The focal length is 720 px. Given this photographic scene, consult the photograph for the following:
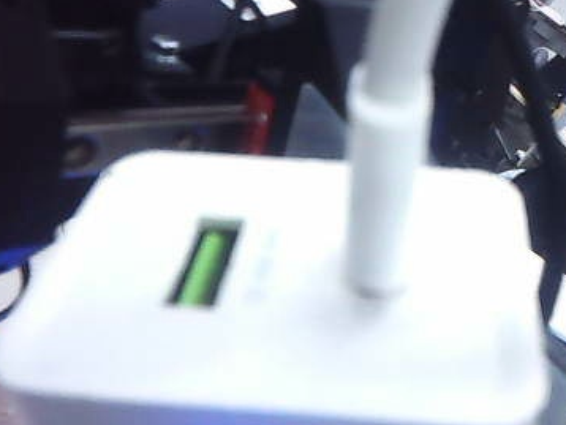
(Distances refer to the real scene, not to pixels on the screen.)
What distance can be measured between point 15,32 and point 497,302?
10.1 cm

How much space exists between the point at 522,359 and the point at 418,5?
0.095 ft

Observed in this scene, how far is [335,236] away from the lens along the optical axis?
0.07 m

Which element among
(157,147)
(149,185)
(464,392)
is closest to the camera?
(464,392)

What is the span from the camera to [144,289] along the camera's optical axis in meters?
0.07

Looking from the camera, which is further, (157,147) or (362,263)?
(157,147)

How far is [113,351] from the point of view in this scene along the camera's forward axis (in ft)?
0.20

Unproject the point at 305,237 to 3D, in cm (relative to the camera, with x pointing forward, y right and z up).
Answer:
(6.7, 0.2, -0.2)

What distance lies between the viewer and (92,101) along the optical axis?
0.15 meters

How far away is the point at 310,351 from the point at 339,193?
0.02 metres

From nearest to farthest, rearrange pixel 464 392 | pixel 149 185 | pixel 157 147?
pixel 464 392, pixel 149 185, pixel 157 147

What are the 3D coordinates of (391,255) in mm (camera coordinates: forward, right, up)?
(61, 9, -4)

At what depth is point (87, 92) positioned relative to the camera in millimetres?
153

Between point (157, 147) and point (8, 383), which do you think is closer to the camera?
point (8, 383)

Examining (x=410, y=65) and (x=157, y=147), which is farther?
(x=157, y=147)

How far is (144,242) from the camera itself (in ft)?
0.23

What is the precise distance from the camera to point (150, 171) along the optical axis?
0.08 meters

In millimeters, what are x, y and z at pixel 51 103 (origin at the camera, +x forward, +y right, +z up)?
(134, -41, 19)

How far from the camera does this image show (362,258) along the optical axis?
61 millimetres

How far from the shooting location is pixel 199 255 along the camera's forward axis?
0.07 metres
